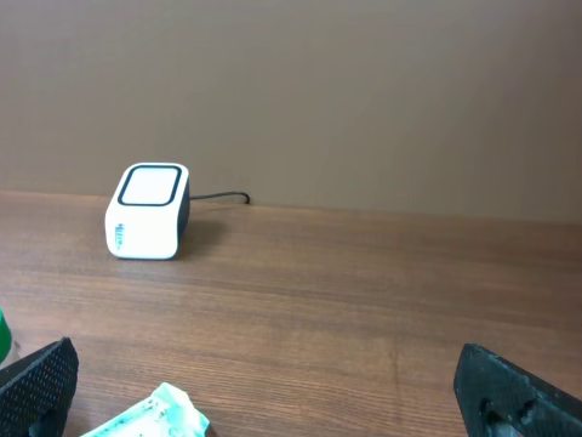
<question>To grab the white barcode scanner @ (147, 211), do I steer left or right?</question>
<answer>left</answer>
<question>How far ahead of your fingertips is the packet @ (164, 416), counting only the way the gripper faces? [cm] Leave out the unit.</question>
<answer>11.2</answer>
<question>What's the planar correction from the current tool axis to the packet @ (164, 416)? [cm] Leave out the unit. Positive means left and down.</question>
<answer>[7.0, 16.1]</answer>
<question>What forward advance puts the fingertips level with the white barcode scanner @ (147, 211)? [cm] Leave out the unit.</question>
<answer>36.6</answer>
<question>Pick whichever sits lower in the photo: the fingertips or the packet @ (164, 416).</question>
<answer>the packet @ (164, 416)</answer>
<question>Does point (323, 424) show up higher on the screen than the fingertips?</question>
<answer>no</answer>
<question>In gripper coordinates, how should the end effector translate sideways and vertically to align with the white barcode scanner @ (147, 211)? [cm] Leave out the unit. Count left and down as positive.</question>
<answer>[14.8, 12.2]</answer>
